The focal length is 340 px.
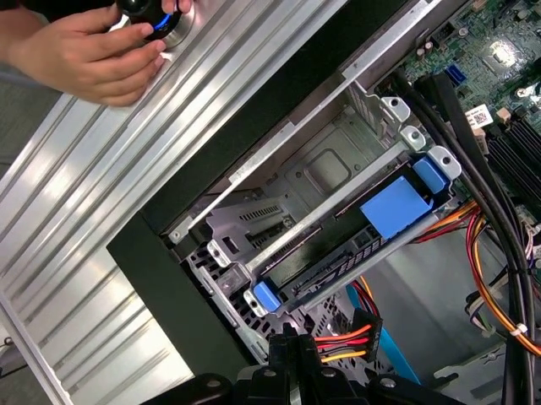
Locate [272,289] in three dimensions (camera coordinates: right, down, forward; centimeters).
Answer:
(0.1, 4.7, 18.8)

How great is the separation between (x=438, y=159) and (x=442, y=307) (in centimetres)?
20.8

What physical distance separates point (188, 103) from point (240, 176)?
0.754 feet

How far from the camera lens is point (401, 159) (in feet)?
0.544

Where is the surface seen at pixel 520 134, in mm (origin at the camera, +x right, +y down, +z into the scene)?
(193, -55, 255)

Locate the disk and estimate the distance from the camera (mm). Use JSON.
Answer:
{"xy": [396, 208], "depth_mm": 161}

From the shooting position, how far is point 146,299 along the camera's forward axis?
19.4cm

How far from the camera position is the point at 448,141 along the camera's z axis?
0.704 ft

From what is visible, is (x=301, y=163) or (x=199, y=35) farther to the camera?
(x=199, y=35)

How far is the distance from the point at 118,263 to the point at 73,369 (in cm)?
37.9

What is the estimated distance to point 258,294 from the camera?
18.3 centimetres

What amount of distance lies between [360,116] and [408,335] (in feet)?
0.696

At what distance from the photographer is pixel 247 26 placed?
1.110 ft

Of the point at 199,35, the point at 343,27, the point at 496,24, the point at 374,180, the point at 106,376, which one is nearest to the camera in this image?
the point at 343,27

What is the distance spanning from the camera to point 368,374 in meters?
0.290

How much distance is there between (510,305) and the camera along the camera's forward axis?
216mm

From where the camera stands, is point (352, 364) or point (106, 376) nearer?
point (352, 364)

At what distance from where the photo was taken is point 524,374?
197 millimetres
